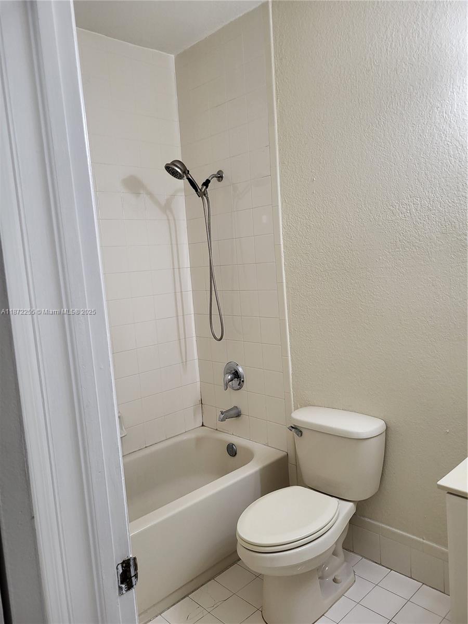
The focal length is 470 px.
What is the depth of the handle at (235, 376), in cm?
283.5
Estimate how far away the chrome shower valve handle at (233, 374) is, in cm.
283.5
